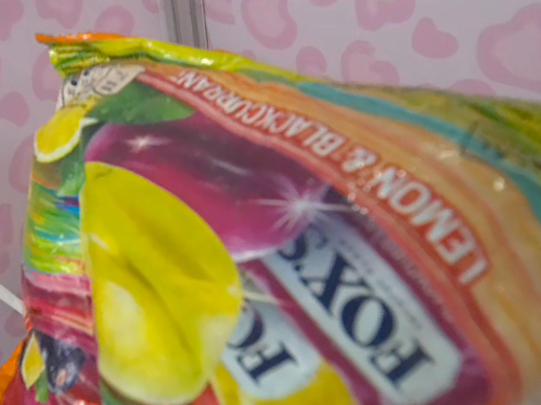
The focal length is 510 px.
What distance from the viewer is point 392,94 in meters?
0.10

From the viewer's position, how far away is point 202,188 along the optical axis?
0.274ft

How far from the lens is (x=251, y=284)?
7.5 cm

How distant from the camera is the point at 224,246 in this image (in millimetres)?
78

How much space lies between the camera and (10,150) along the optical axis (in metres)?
0.47

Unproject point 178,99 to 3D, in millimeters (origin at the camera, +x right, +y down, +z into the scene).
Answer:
(-19, -19, 100)

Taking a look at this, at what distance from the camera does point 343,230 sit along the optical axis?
8.0cm

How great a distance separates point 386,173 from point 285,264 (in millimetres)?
21

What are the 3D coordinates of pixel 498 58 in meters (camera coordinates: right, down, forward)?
(0.170, -0.106, 0.458)

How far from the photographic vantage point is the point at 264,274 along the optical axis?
76 millimetres

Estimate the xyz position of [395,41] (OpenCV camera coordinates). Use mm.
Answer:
(103, -133, 495)

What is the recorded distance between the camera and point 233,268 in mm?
76

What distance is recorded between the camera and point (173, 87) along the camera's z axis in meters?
0.10
